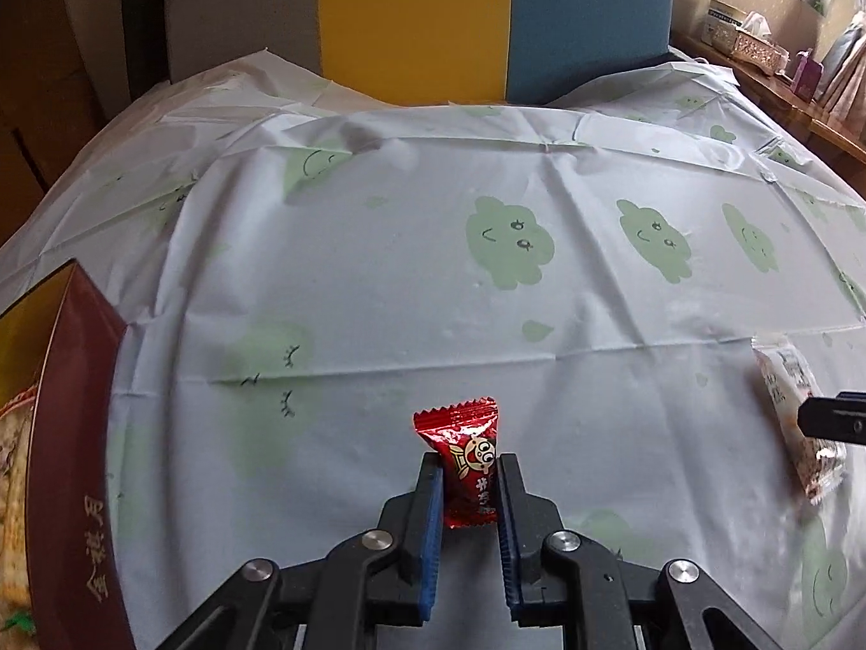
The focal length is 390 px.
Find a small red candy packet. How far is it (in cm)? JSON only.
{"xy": [463, 458], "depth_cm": 10.8}
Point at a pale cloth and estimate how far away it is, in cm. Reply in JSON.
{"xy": [533, 273], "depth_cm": 17.9}
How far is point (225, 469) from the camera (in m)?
0.119
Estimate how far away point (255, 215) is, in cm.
18.1
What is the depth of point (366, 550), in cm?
6.9
